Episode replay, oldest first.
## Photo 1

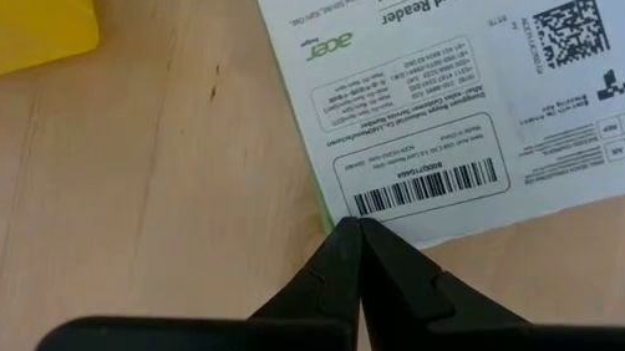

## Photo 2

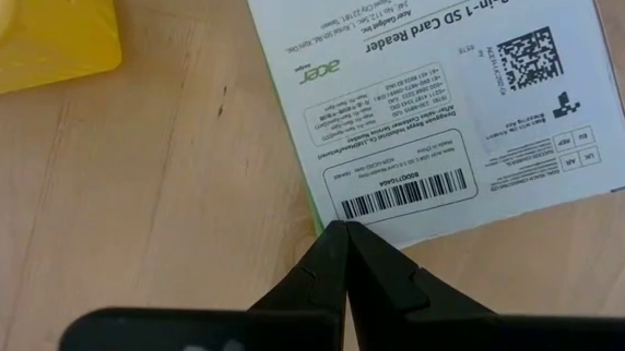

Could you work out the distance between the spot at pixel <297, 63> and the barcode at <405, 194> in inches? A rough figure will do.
2
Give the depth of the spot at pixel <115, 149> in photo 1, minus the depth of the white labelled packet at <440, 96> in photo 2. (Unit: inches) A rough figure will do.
1
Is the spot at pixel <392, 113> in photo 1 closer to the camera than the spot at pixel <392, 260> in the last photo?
no
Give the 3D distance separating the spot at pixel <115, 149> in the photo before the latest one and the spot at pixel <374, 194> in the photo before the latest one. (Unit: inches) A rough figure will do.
3
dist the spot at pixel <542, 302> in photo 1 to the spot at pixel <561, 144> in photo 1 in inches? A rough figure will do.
2
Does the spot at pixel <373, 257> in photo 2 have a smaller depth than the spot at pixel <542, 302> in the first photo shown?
yes
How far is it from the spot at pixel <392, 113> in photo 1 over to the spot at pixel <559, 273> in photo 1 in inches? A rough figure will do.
3
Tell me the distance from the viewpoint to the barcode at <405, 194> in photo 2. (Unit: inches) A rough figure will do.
4
